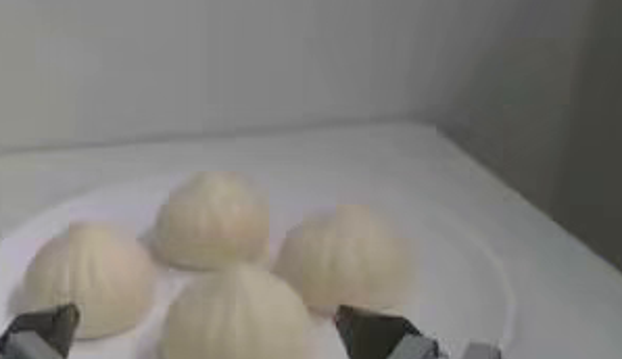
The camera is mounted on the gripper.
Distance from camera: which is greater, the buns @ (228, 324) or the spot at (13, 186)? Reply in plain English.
Between the buns @ (228, 324) and the spot at (13, 186), the object deeper in the scene is the spot at (13, 186).
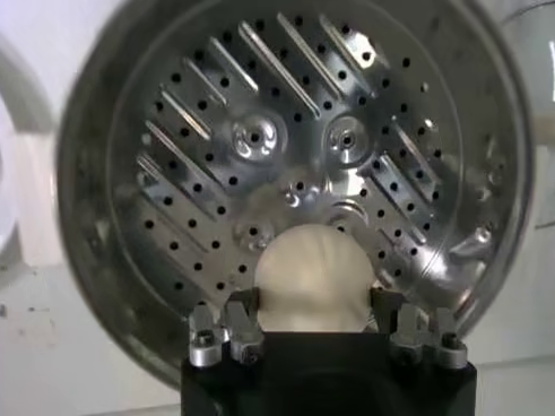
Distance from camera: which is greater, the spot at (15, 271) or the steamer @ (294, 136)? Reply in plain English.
Between the spot at (15, 271) and the steamer @ (294, 136), the object deeper in the scene is the spot at (15, 271).
